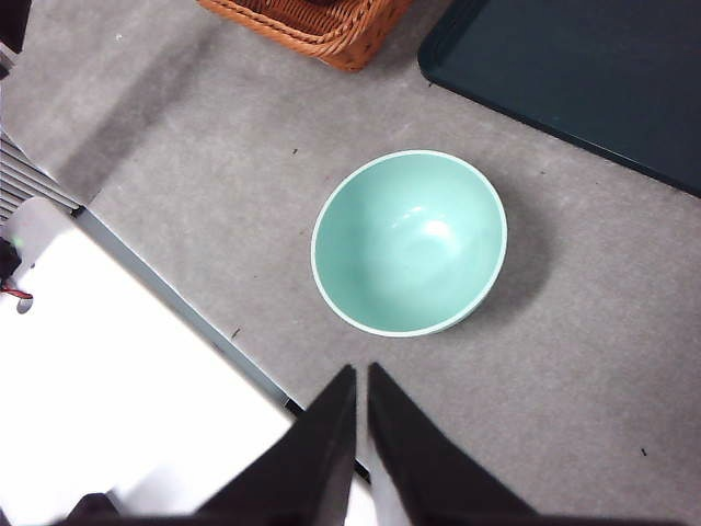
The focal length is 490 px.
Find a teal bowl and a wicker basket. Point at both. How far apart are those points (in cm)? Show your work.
Teal bowl: at (410, 236), depth ≈ 34.4 cm
Wicker basket: at (344, 32), depth ≈ 36.0 cm
Gap across the image ≈ 15.6 cm
Depth gap = 36.0 - 34.4 = 1.6 cm
Total distance = √(gap across the image² + depth gap²) = √(15.6² + 1.6²) = 15.7 cm
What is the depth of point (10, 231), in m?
0.498
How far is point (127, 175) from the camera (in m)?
0.469
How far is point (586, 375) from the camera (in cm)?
28.8
